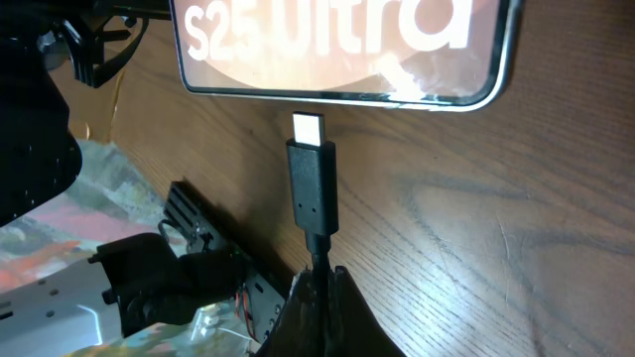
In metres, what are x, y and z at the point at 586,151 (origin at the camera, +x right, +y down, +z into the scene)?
(0.183, -0.017, 0.214)

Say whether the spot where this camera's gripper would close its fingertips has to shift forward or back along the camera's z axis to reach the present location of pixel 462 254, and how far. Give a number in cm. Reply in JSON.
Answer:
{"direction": "forward", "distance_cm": 16.6}

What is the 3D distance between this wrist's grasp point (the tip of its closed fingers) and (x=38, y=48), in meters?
0.15

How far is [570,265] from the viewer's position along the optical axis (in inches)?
8.55

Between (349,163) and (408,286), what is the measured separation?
130mm

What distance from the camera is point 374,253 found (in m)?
0.31

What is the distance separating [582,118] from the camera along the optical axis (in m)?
0.22

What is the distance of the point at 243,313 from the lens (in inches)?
14.74

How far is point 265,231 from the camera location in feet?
1.34

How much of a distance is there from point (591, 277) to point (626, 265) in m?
0.02

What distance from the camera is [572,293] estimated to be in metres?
0.22

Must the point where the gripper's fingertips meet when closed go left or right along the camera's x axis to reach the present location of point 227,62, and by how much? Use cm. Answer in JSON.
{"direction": "left", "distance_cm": 1.9}

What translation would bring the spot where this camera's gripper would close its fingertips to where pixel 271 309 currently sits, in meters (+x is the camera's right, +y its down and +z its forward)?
(-0.047, 0.112, 0.260)

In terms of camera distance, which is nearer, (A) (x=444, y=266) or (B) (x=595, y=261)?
(B) (x=595, y=261)

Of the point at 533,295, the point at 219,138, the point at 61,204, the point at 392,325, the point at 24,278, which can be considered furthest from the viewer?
the point at 61,204

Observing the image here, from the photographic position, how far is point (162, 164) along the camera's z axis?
583 mm

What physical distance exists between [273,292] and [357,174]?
161 mm

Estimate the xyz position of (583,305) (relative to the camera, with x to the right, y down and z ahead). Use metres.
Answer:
(0.179, 0.086, 0.212)

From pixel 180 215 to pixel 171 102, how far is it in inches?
8.32

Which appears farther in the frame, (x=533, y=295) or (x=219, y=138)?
(x=219, y=138)

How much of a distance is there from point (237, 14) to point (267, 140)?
1.132 ft

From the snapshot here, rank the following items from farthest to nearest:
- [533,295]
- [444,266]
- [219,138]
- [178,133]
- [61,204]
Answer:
1. [61,204]
2. [178,133]
3. [219,138]
4. [444,266]
5. [533,295]

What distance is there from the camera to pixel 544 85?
0.23 meters

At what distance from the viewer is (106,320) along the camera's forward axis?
0.26 metres

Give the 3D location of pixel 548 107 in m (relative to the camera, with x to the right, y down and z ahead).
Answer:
(0.167, -0.050, 0.228)

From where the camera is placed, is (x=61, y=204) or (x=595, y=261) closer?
(x=595, y=261)

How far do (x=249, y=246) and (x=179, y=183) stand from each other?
19.2 centimetres
